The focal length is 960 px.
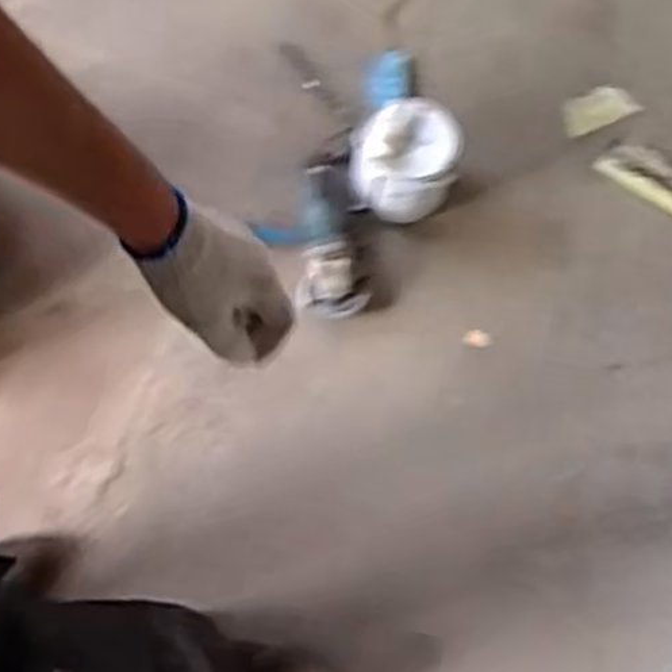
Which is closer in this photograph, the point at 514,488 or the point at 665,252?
the point at 514,488

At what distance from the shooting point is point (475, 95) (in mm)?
1655

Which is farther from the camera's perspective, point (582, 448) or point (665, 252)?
point (665, 252)

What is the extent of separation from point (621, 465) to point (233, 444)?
0.582 meters

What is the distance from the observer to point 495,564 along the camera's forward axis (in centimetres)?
138.9

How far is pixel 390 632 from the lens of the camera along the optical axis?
1386 mm

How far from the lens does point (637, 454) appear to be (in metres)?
1.435

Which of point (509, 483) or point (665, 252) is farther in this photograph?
point (665, 252)

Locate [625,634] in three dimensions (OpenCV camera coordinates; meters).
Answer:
(0.407, 0.420, 1.345)

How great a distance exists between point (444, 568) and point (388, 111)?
69.5 centimetres

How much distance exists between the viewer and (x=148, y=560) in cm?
140.6

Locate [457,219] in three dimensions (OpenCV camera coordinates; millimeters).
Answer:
(200, -191, 1558)

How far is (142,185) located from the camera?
1.781 ft

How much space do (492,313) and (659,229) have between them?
1.095ft

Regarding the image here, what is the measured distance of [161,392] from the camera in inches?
57.68

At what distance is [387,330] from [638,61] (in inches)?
28.60

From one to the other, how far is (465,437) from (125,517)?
1.677ft

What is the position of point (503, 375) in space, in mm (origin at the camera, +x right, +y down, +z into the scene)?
(257, 60, 1457)

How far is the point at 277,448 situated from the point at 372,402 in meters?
0.158

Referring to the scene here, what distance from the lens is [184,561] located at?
55.69 inches

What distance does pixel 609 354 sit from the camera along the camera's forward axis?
148.2 cm
